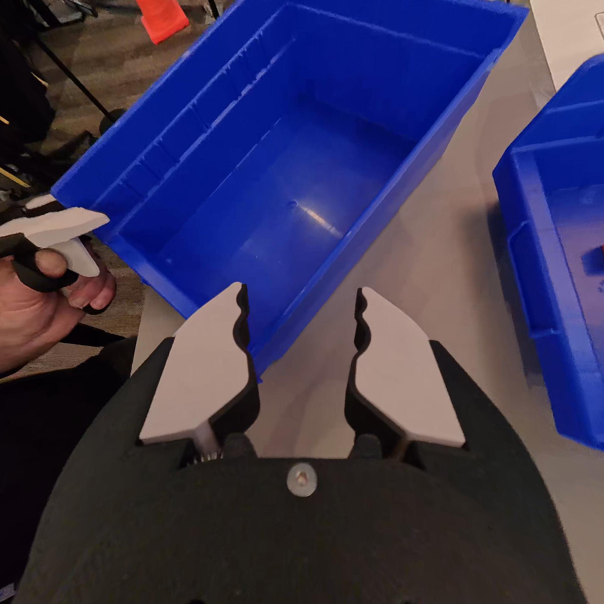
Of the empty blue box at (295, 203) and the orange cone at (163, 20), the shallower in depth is the empty blue box.
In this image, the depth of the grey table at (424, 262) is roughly 0.23 m.
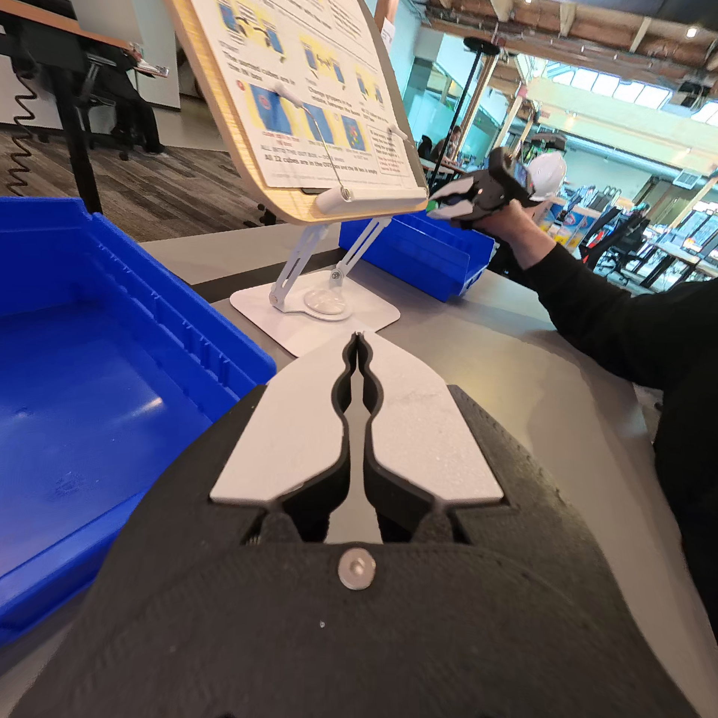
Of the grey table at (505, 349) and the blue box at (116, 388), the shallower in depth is the blue box.
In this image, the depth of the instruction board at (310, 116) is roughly 0.27 m.
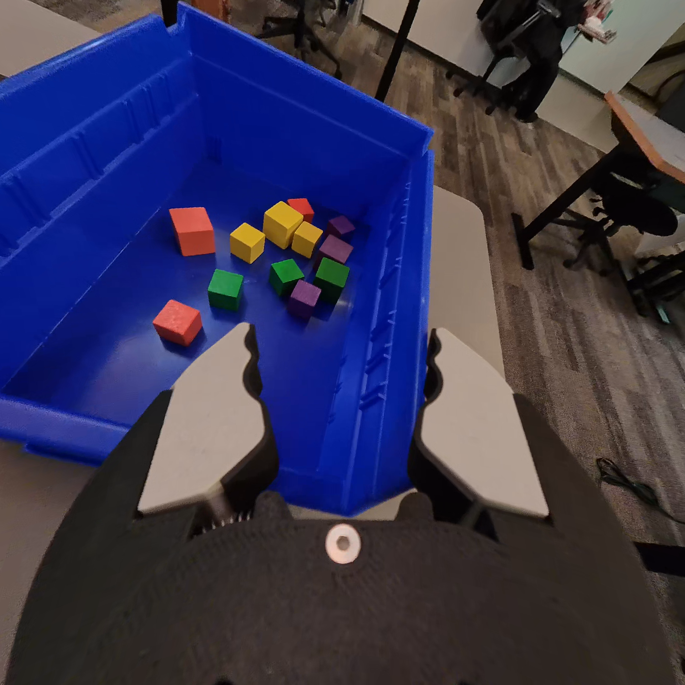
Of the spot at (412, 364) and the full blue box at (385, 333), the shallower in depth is the spot at (412, 364).
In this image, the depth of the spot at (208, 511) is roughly 0.06 m.
